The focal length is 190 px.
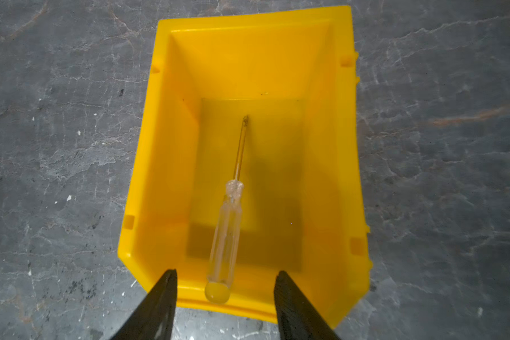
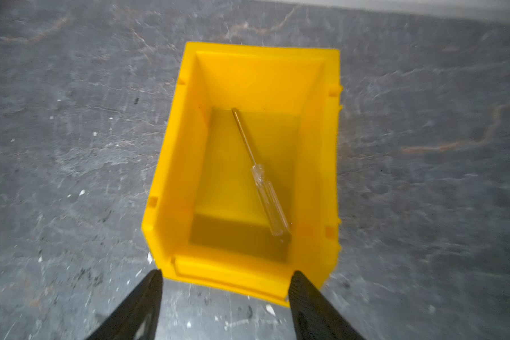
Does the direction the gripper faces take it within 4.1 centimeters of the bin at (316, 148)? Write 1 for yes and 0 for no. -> 0
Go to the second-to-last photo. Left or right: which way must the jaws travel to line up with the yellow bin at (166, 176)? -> The yellow bin at (166, 176) is positioned to the gripper's left.
